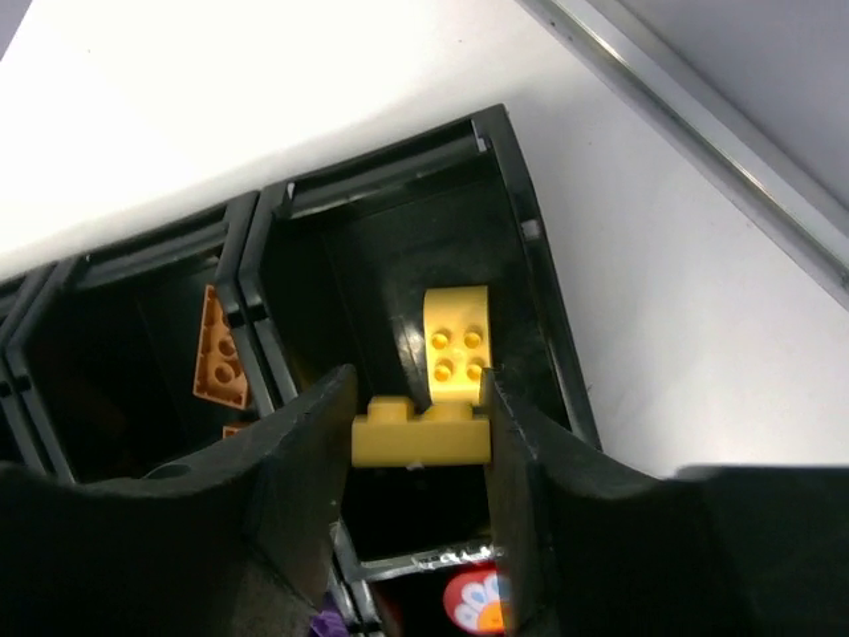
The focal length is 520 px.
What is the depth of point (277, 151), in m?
0.274
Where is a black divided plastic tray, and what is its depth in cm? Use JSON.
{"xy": [101, 351], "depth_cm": 26.8}
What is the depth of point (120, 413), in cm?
26.9
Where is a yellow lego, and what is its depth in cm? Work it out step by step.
Location: (458, 352)
Opposite edges: (426, 348), (490, 344)
Span in the image = √((490 - 426)² + (348 - 344)²) = 64 px
Actual span ≈ 3.1 cm
Distance from the camera = focal length × actual span / span in the image = 520 × 3.1 / 64 = 25.2 cm
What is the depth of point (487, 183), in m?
0.259
